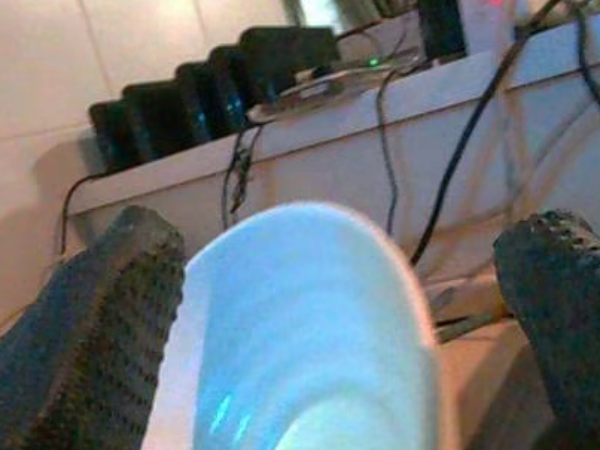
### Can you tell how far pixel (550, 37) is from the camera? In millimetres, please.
The depth is 447 millimetres.

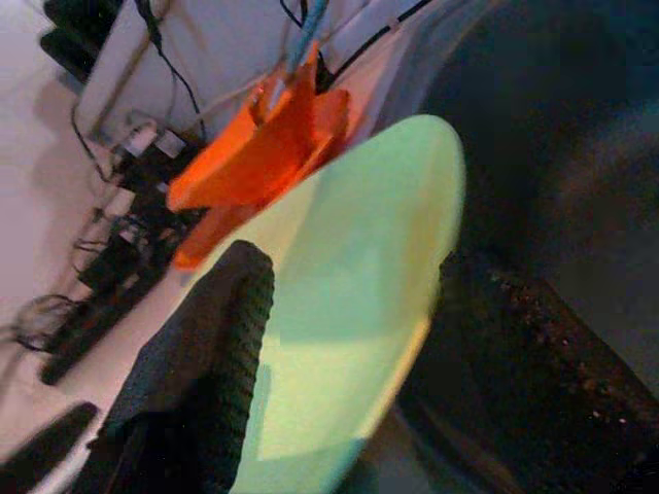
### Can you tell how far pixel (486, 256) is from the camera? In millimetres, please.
The depth is 86 millimetres.

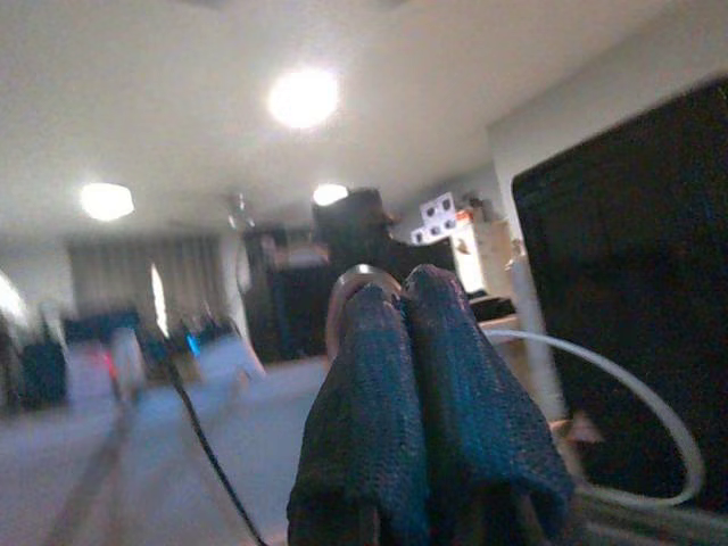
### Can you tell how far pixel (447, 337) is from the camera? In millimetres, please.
The depth is 71 millimetres.

